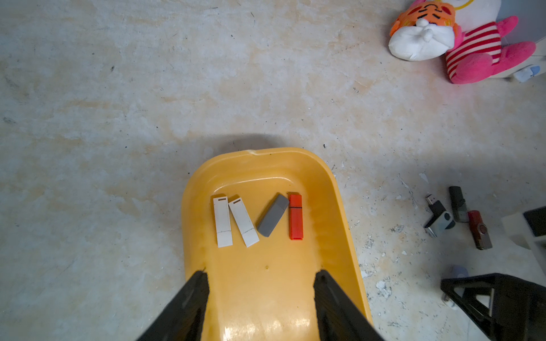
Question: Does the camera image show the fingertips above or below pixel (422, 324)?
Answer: above

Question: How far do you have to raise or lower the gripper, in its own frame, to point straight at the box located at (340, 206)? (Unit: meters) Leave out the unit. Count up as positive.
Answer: -0.037

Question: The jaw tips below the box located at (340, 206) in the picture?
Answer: yes

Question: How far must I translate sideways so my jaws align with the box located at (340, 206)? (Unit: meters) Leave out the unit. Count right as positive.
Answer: +0.080

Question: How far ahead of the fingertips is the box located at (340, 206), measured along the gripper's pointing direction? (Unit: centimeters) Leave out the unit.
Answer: 10.4

